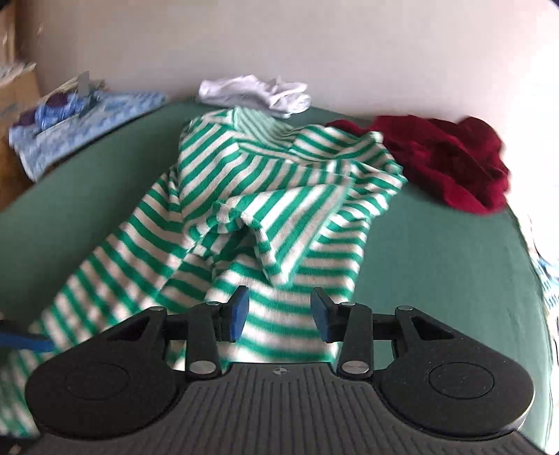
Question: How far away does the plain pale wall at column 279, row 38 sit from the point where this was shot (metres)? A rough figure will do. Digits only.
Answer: 0.50

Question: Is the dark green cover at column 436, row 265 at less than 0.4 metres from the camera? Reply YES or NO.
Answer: YES.

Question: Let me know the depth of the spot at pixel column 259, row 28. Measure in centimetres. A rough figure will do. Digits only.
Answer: 50

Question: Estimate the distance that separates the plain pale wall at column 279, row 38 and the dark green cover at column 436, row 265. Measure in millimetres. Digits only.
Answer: 582

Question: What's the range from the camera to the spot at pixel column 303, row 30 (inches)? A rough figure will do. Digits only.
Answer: 19

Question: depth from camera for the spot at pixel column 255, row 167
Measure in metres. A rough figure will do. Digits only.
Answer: 0.30

